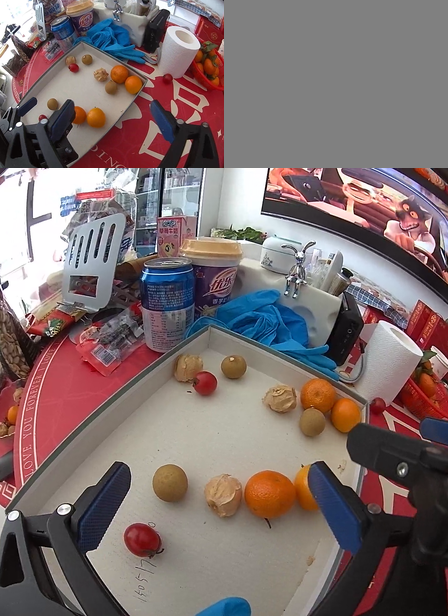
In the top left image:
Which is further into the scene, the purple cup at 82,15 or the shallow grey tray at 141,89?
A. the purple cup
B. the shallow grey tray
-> A
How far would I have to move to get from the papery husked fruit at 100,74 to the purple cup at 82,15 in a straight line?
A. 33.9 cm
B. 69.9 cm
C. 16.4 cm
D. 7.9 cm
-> C
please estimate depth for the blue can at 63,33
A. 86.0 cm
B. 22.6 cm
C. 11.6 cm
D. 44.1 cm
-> B
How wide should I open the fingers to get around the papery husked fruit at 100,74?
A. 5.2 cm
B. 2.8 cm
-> B
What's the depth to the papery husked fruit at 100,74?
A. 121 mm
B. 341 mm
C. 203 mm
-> C
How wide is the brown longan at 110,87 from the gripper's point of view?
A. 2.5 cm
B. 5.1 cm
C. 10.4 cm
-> A
